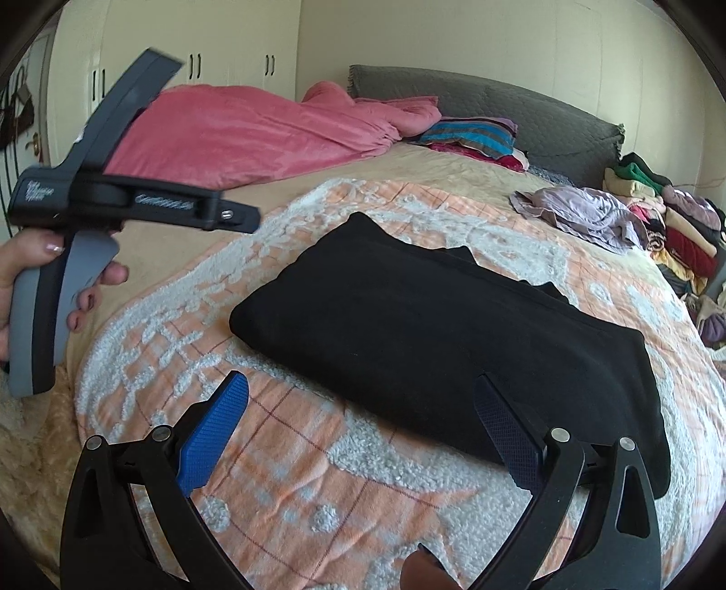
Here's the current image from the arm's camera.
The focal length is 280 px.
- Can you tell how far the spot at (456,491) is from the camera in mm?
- About 132 mm.
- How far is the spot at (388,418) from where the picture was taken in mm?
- About 168 mm.
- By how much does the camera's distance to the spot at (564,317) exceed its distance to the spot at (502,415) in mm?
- About 177 mm.
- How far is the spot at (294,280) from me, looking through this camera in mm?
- About 243 mm.
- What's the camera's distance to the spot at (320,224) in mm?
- About 412 mm.
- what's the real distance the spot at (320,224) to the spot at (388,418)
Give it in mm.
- About 319 mm.
